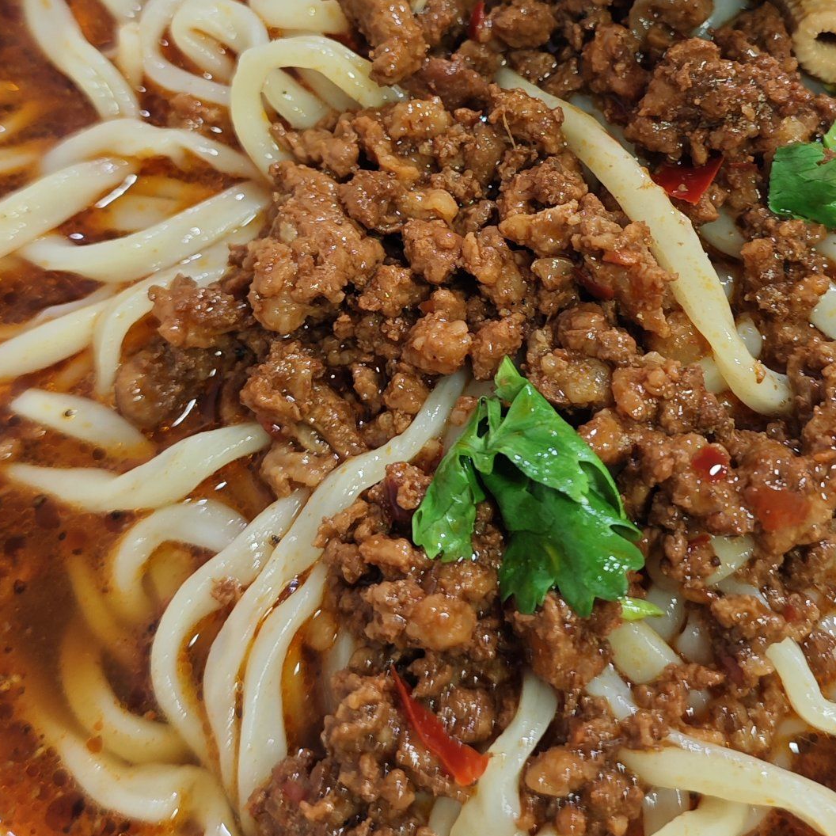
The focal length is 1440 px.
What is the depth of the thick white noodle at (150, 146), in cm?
20.5
